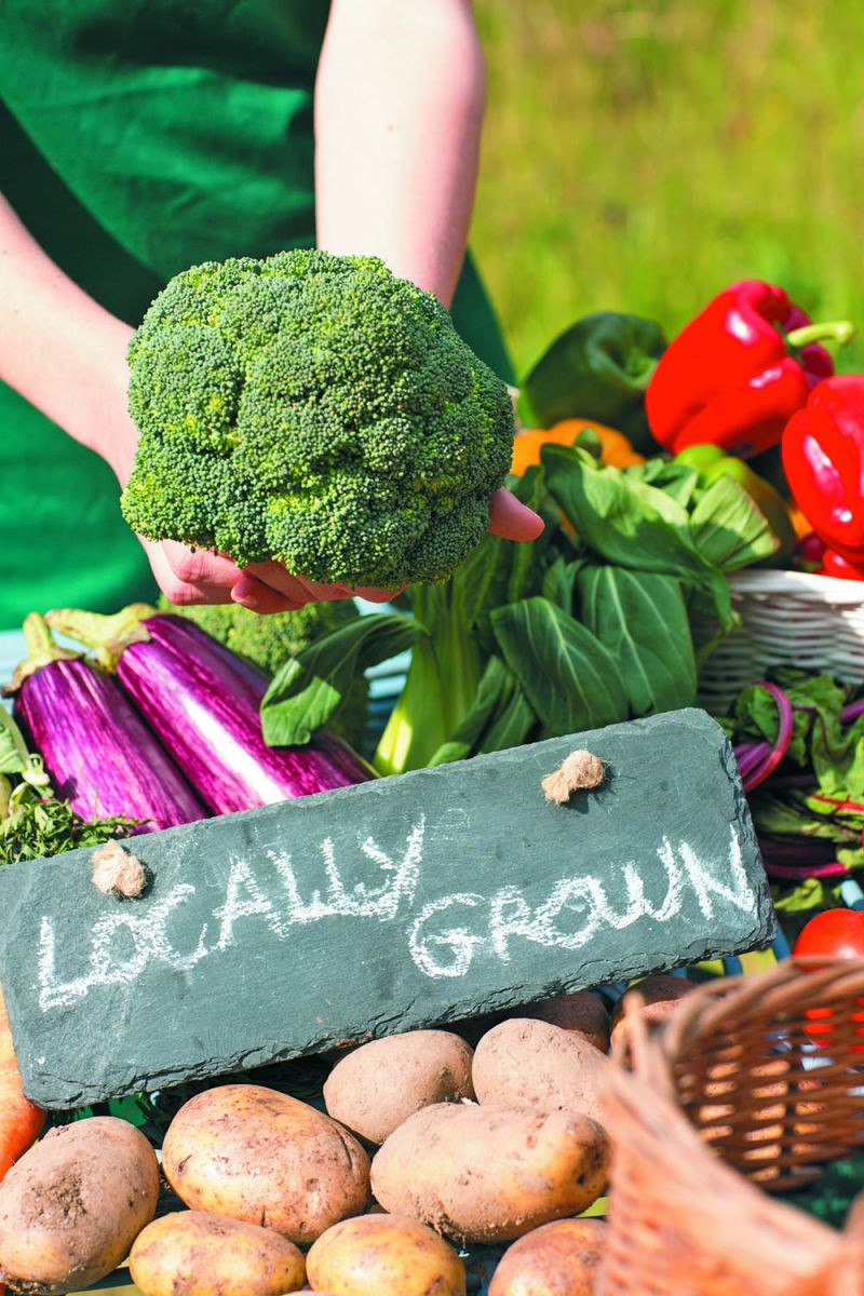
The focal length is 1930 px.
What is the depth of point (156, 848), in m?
0.797
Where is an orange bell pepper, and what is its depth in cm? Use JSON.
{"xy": [567, 436], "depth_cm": 110.4}
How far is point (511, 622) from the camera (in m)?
0.937
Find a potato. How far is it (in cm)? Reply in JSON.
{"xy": [491, 1168], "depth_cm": 72.4}
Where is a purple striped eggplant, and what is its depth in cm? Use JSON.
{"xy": [207, 711], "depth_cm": 92.5}
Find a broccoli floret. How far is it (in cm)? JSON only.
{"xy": [312, 421], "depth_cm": 77.6}
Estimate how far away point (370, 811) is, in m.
0.807
